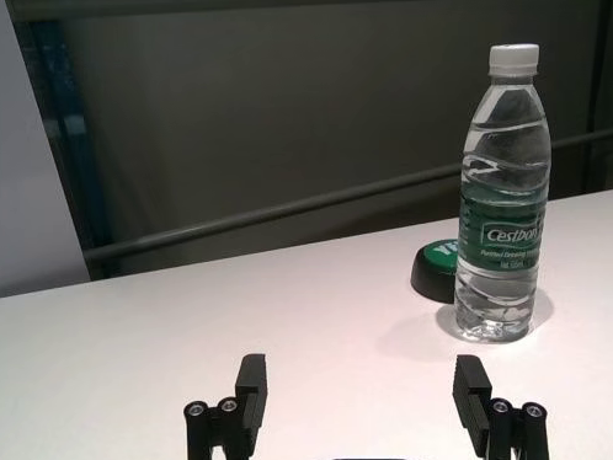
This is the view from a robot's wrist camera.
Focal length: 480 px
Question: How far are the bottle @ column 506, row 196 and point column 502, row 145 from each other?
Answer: 4 centimetres

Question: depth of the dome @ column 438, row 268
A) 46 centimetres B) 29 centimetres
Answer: A) 46 centimetres

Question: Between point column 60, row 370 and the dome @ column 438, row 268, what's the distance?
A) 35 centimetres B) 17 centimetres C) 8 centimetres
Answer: A) 35 centimetres

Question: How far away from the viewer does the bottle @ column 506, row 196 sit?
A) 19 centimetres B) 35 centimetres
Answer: B) 35 centimetres

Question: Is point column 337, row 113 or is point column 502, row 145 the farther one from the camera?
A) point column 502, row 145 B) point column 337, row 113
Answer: B) point column 337, row 113

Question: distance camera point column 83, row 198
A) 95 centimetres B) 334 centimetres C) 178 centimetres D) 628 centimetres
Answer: A) 95 centimetres

